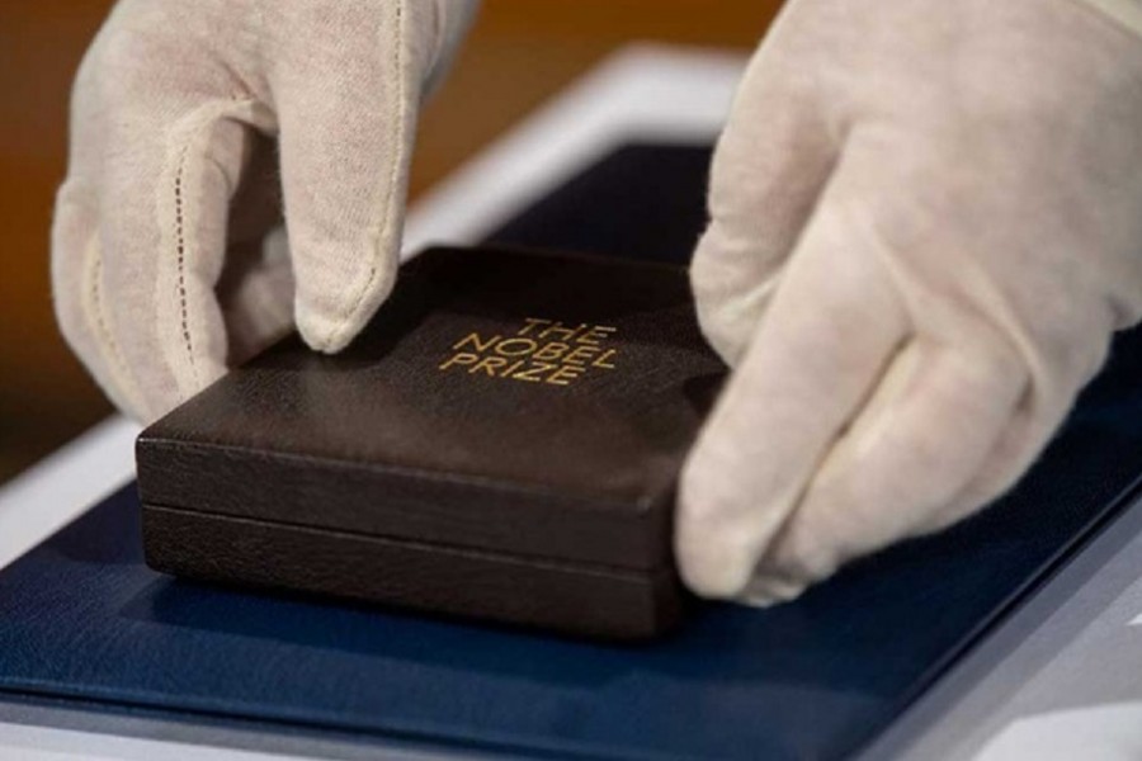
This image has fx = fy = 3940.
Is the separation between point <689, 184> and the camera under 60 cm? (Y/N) N
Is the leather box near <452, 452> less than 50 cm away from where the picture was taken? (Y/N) N
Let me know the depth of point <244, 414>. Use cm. 79.3 cm
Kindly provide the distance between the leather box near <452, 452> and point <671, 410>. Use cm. 4.7 cm
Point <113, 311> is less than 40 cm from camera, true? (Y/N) N
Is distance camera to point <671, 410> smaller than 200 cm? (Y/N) Y
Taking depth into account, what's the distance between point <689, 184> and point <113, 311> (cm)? 26.7 cm
